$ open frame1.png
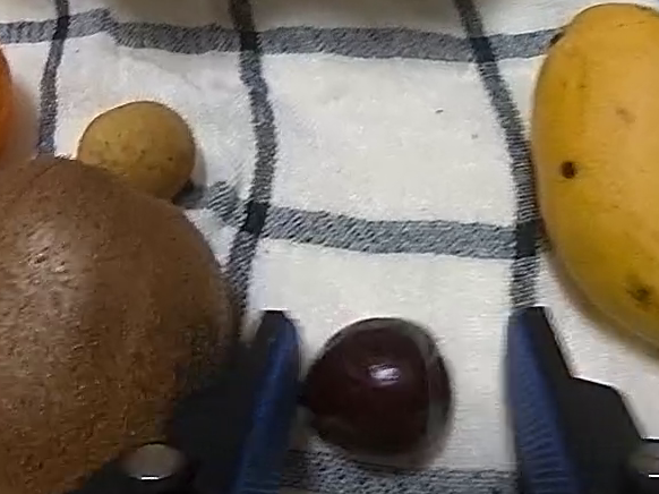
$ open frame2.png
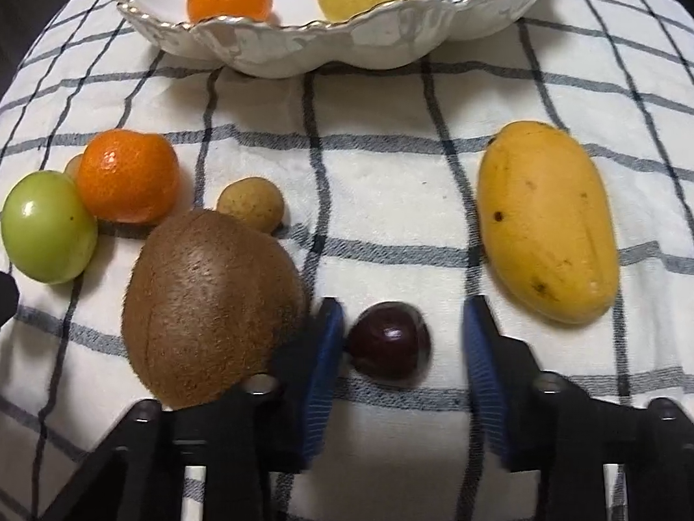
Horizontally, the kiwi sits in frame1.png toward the left.
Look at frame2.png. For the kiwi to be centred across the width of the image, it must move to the right.
